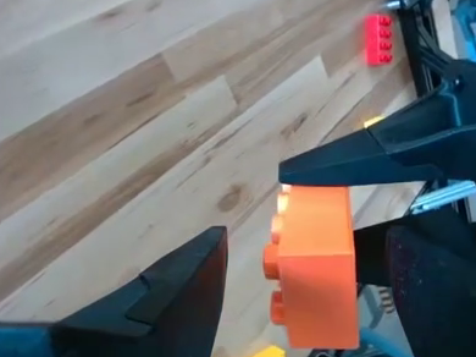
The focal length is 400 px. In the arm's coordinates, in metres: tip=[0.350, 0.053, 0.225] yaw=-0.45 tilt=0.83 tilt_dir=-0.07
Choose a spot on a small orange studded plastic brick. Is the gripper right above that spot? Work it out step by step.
Small orange studded plastic brick: at (308, 253)
Going straight down, the gripper lands at: (313, 247)
Gap right in the picture ~ -0.008 m
Gap up in the picture ~ 0.001 m
Picture right, in the arm's axes = (cos(yaw), sin(yaw)) = (cos(-0.45), sin(-0.45)) = (0.900, -0.435)
Picture up, in the arm's axes = (-sin(yaw), cos(yaw)) = (0.435, 0.900)
Move = gap right * picture right + gap up * picture up = -0.008 * (0.900, -0.435) + 0.001 * (0.435, 0.900) = (-0.007, 0.004) m
Target = tip + move = (0.350, 0.053) + (-0.007, 0.004) = (0.343, 0.057) m
Length of the move = sqrt((-0.007)**2 + 0.004**2) = 0.008 m
Lined up (within 0.02 m)? 0.008 < 0.02, so yes
